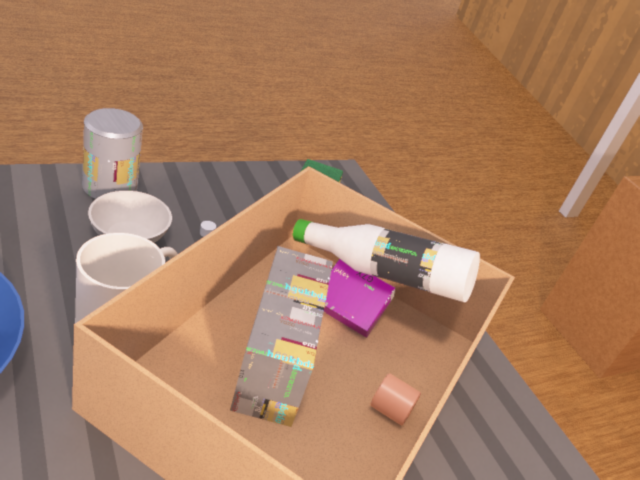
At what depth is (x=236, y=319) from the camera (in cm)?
76.9

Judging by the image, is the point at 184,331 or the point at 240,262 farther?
the point at 240,262

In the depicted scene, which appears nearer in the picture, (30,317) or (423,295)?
(30,317)

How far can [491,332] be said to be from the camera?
2.342m

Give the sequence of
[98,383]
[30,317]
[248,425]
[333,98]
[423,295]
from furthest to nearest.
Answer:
[333,98] > [423,295] > [30,317] > [248,425] > [98,383]

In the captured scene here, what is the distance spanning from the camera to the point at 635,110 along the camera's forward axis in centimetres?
282.2

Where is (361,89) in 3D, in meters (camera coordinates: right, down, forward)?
(0.244, -0.884, 3.766)

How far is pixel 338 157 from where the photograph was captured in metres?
3.070

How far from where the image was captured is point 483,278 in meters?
0.792

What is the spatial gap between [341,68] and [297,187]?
325.0 cm

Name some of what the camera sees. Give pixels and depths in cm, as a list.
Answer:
- can (111, 152): 83.2 cm
- bowl (130, 215): 86.1 cm

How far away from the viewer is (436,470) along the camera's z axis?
675 millimetres

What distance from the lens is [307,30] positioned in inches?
169.66

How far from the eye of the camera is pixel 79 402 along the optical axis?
0.612 metres

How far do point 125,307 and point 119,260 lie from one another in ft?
0.393

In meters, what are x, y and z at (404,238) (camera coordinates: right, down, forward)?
(0.100, -0.002, 0.760)

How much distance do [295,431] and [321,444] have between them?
3.0cm

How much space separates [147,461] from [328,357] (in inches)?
9.64
